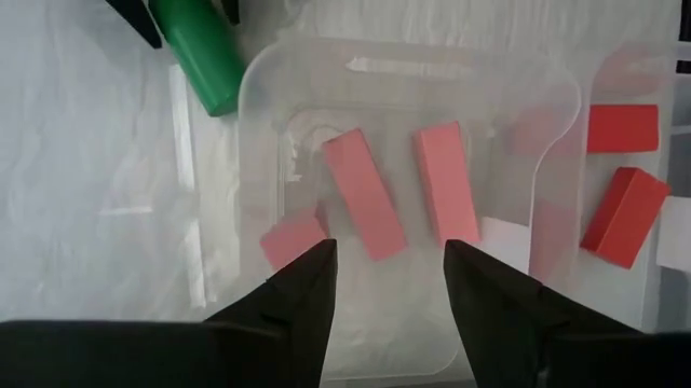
**Question:** please estimate depth for pixel (x=85, y=180)
**Answer:** 20 centimeters

**Question:** distance camera pixel (x=96, y=175)
**Answer:** 20 centimeters

**Question:** depth of pixel (x=525, y=217)
**Answer:** 18 centimeters

**Question:** Give me the depth of pixel (x=59, y=239).
**Answer:** 20 centimeters

**Question:** what depth is pixel (x=111, y=276) at
**Answer:** 20 centimeters

